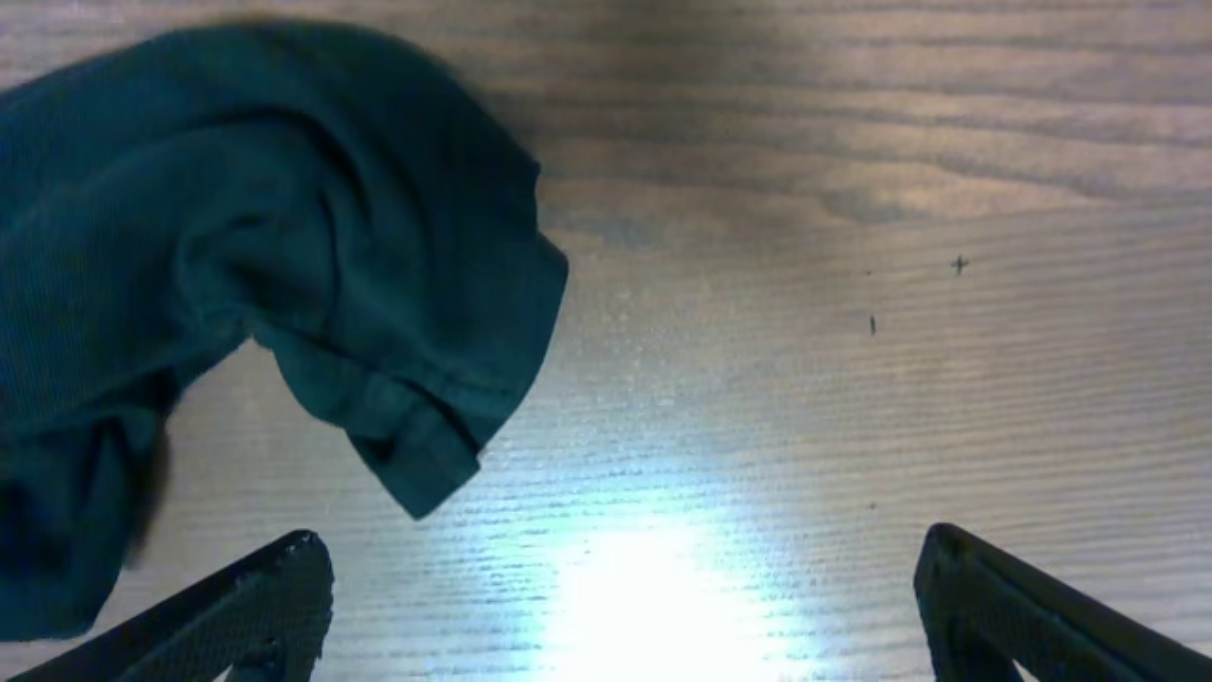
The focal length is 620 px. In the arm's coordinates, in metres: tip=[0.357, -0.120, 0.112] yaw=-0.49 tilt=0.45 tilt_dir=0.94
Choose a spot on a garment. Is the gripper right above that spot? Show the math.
Garment: at (267, 188)
Going straight down, the gripper lands at: (584, 433)
Gap right in the image ≈ -0.093 m
Gap up in the image ≈ 0.076 m
Image right, in the arm's axes = (cos(yaw), sin(yaw)) = (cos(-0.49), sin(-0.49)) = (0.882, -0.471)
Image up, in the arm's axes = (-sin(yaw), cos(yaw)) = (0.471, 0.882)
Move = gap right × image right + gap up × image up = -0.093 × (0.882, -0.471) + 0.076 × (0.471, 0.882) = (-0.046, 0.111) m
New position = tip + move = (0.357, -0.120) + (-0.046, 0.111) = (0.311, -0.009) m
Length of the move = √((-0.046)² + 0.111²) = 0.120 m
Lined up (within 0.02 m)? 0.120 ≥ 0.02, so no
